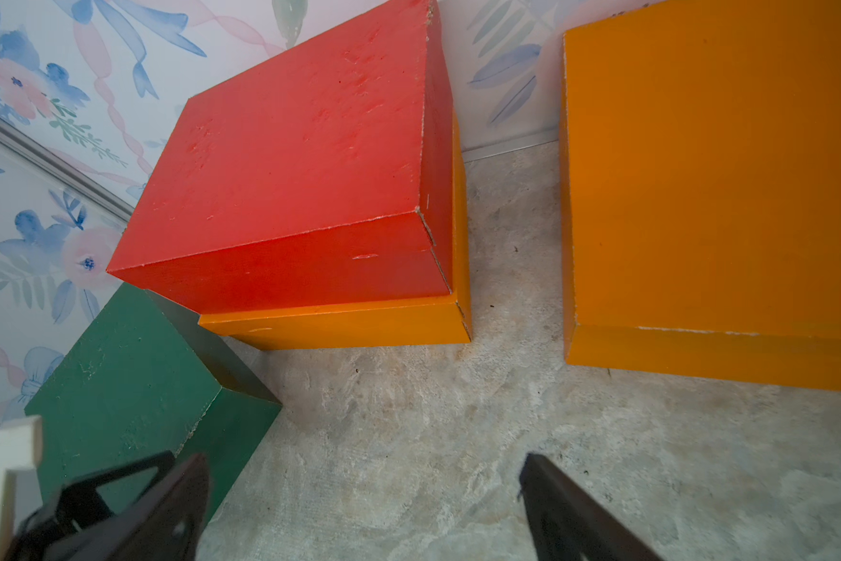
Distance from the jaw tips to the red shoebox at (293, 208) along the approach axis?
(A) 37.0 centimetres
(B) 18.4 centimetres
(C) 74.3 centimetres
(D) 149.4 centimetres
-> (B) 18.4 centimetres
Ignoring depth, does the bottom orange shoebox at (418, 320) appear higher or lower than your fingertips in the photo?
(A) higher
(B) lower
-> (A) higher
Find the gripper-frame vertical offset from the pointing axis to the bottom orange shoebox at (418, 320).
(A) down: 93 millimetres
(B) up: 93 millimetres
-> (A) down: 93 millimetres
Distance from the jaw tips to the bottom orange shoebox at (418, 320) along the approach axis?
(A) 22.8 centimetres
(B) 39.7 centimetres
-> (A) 22.8 centimetres
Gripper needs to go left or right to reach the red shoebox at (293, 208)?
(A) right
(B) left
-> (B) left
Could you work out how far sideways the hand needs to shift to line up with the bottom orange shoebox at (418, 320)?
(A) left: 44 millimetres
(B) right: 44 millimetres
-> (B) right: 44 millimetres
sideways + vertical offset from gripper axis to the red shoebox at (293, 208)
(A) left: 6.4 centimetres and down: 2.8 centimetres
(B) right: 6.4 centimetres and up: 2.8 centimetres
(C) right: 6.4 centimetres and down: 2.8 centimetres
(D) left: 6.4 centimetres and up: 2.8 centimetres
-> (D) left: 6.4 centimetres and up: 2.8 centimetres
